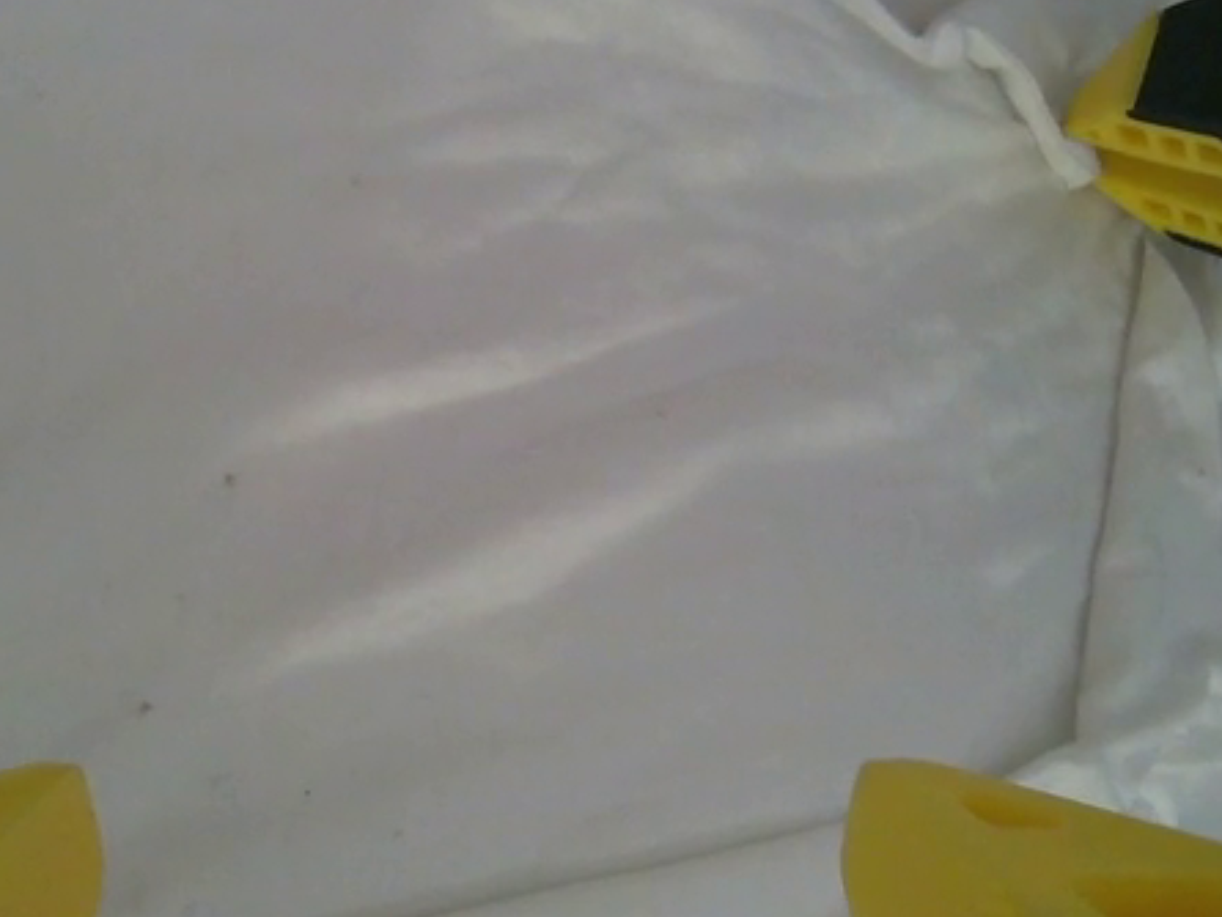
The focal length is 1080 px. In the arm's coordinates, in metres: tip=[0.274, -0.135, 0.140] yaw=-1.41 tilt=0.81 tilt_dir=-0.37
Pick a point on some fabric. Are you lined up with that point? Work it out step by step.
Fabric: at (407, 363)
Where the gripper would land if it went straight down: (164, 743)
Gap right in the picture ~ 0.048 m
Gap up in the picture ~ 0.077 m
Picture right, in the arm's axes = (cos(yaw), sin(yaw)) = (cos(-1.41), sin(-1.41)) = (0.160, -0.987)
Picture up, in the arm's axes = (-sin(yaw), cos(yaw)) = (0.987, 0.160)
Move = gap right * picture right + gap up * picture up = 0.048 * (0.160, -0.987) + 0.077 * (0.987, 0.160) = (0.084, -0.035) m
New position = tip + move = (0.274, -0.135) + (0.084, -0.035) = (0.358, -0.170) m
Distance to move = sqrt(0.084**2 + (-0.035)**2) = 0.091 m
Lined up (within 0.02 m)? 0.091 >= 0.02, so no
